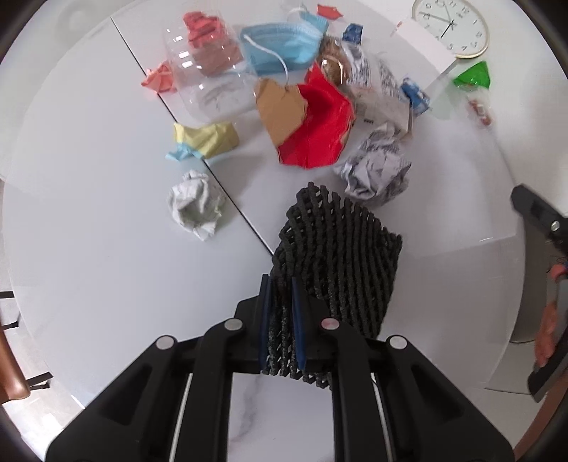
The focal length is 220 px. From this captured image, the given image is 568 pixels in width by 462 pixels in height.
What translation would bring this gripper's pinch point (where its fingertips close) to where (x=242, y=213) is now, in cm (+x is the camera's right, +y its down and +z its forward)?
(-2.6, -4.7, 1.7)

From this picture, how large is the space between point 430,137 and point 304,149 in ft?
0.72

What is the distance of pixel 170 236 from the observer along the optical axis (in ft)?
0.44

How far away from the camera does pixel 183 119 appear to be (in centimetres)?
15.2

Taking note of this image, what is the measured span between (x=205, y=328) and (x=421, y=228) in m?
0.21

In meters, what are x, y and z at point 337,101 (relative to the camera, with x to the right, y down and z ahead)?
(0.043, -0.099, 0.141)

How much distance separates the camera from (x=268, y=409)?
12.0cm

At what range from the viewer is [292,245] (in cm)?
12.7

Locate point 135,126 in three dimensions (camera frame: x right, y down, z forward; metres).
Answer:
(-0.124, -0.090, 0.141)

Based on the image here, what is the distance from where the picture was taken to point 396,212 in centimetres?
18.1

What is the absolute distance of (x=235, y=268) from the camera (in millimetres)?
139

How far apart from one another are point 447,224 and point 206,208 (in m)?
0.25

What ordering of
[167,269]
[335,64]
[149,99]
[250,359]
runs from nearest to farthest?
[250,359] < [167,269] < [149,99] < [335,64]

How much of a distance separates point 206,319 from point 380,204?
6.45 inches

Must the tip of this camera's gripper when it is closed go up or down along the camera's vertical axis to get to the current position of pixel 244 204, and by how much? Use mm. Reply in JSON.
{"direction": "up", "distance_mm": 53}

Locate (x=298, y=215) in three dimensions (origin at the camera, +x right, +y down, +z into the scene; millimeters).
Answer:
(11, -10, 137)

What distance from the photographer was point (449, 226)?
0.20 m

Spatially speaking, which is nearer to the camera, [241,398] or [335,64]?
[241,398]

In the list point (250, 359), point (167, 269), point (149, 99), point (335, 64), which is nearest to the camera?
point (250, 359)

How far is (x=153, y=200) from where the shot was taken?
5.29 inches

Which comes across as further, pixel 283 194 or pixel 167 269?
pixel 283 194

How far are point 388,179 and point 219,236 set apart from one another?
0.13 meters

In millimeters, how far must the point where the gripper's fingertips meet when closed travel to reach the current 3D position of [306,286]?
18

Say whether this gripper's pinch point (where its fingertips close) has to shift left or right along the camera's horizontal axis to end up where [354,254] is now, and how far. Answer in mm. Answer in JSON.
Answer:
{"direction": "right", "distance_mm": 47}

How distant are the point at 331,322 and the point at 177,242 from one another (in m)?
0.11

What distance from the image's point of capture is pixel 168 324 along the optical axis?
0.394 feet

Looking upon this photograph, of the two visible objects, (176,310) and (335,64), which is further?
(335,64)
